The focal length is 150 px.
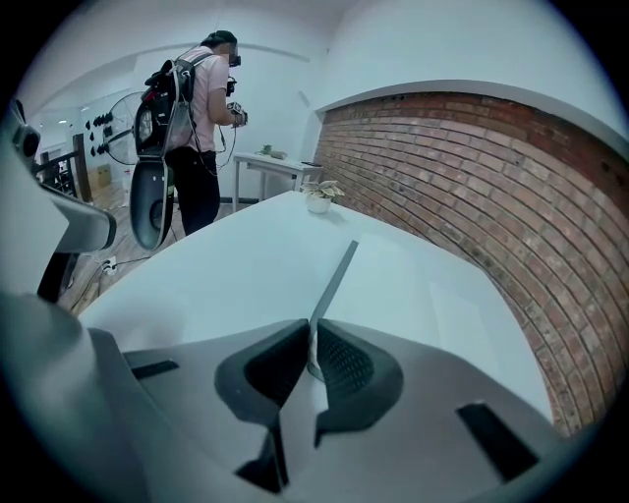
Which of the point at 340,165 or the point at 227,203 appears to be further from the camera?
the point at 227,203

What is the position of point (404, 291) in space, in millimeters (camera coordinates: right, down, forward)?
(128, 61, 185)

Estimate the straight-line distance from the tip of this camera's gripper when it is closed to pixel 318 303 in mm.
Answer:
53

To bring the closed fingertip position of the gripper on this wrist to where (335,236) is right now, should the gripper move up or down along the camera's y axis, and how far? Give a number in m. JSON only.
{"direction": "up", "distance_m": 0.076}

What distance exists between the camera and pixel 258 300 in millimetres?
142

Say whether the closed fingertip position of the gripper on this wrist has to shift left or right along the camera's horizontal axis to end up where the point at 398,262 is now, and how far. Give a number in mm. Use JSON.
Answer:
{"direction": "right", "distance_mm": 160}

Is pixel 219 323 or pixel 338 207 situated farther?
pixel 338 207

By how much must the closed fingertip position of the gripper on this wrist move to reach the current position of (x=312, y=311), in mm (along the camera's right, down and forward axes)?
(5, 14, 40)

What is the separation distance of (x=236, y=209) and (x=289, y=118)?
1.369 metres

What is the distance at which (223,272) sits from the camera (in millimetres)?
157

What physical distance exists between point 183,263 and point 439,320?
0.342 m

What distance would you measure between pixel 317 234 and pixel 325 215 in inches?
4.04

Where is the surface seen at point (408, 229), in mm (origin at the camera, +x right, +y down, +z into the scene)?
(515, -101, 720)

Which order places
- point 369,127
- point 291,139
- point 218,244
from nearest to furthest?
1. point 218,244
2. point 369,127
3. point 291,139

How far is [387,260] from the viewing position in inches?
9.44

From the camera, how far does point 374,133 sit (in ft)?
2.871

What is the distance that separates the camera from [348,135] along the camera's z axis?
1.159m

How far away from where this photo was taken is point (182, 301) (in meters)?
0.113

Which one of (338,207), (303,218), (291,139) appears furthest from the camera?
(291,139)

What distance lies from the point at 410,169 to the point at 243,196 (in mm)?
2057

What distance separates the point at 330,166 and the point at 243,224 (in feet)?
4.960

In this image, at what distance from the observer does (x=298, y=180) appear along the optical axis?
118.7 centimetres

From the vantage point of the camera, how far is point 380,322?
14.2cm

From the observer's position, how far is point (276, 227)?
10.44 inches

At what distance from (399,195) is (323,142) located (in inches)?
53.41

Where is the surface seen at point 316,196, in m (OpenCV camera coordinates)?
(0.007, -0.115, 0.320)

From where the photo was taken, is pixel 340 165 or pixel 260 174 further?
pixel 260 174
